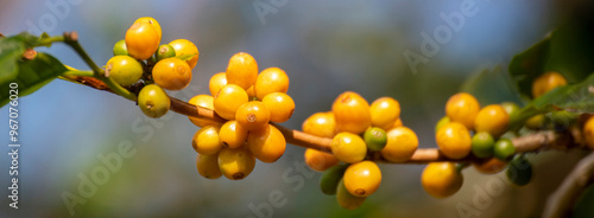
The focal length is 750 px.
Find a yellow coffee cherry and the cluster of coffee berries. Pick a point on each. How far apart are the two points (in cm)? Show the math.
Yellow coffee cherry: pixel (441, 179), depth ~ 27.3 cm
Cluster of coffee berries: pixel (241, 119), depth ~ 22.2 cm
Offset across the image ~ 7.3 cm
Depth offset = 27.3 - 22.2 = 5.1 cm
Total distance = sqrt(offset across the image**2 + depth offset**2) = sqrt(7.3**2 + 5.1**2) = 8.9 cm
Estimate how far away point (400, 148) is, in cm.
25.3
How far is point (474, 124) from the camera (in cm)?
28.4
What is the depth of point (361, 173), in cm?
24.5
